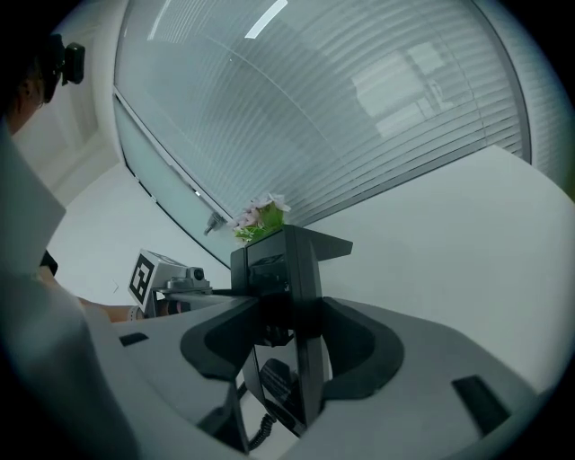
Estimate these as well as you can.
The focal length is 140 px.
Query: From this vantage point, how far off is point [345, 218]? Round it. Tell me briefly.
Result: Depth: 38 centimeters.
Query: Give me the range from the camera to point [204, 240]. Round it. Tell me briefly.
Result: Approximately 118 centimeters.
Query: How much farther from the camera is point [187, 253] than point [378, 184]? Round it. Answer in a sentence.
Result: It's 92 centimeters deeper.
